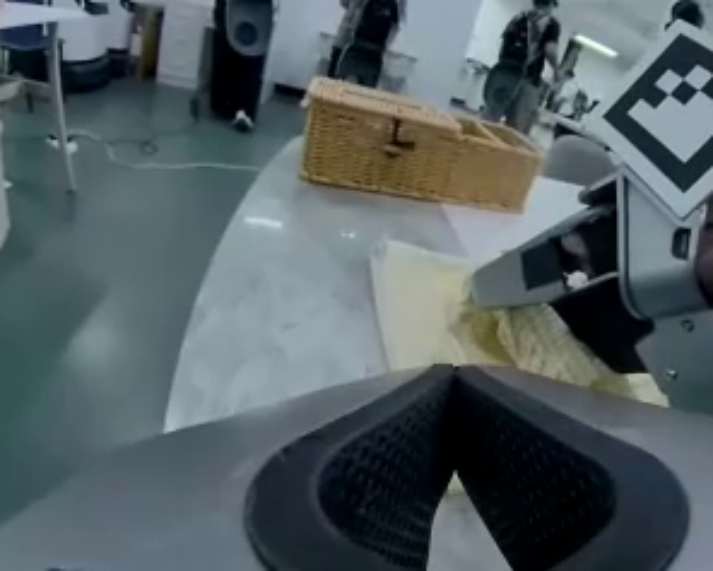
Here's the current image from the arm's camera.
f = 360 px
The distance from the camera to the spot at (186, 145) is 2.15 m.
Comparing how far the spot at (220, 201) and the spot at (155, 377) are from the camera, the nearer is the spot at (155, 377).
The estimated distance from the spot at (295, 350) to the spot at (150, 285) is 1.35 m.
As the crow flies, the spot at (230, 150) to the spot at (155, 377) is 1.57 m.
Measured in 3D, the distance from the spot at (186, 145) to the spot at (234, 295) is 2.29 m.
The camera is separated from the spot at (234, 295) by 0.26 m.
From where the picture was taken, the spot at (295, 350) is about 0.23 m away.
